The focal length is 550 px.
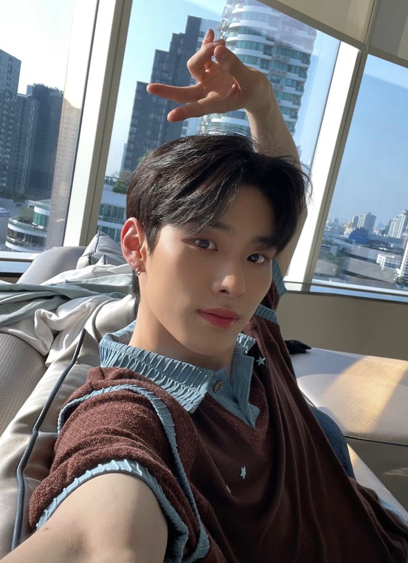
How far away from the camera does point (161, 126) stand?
3.54 meters

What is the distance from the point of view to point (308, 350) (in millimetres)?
2608

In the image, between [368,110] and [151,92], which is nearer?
[151,92]

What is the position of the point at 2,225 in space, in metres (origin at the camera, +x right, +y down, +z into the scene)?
(-1.13, -0.31, 3.07)

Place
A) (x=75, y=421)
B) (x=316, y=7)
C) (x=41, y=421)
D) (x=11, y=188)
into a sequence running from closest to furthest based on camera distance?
(x=75, y=421)
(x=41, y=421)
(x=11, y=188)
(x=316, y=7)

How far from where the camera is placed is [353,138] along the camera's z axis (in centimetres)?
433

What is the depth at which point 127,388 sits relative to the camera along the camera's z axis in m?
0.77

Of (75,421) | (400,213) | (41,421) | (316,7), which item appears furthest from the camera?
(400,213)

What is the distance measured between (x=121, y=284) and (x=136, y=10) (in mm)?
2129

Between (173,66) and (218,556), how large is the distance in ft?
10.5

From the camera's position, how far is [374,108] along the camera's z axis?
4.36 meters

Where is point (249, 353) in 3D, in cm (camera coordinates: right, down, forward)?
(9, 15, 114)

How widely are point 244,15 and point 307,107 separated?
2.80 ft

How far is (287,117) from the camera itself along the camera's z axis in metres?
4.04

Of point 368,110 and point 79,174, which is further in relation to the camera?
point 368,110

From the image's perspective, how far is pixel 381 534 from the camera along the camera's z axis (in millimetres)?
1079

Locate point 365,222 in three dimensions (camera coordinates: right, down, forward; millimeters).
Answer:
(1357, -497, 4649)

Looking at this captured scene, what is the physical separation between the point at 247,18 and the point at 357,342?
2614 millimetres

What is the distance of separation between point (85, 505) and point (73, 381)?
0.50m

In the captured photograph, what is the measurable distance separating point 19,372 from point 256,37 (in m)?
3.20

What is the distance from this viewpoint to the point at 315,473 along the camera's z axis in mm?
1059

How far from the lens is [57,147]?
3.20 m

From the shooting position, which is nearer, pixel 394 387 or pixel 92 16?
pixel 394 387
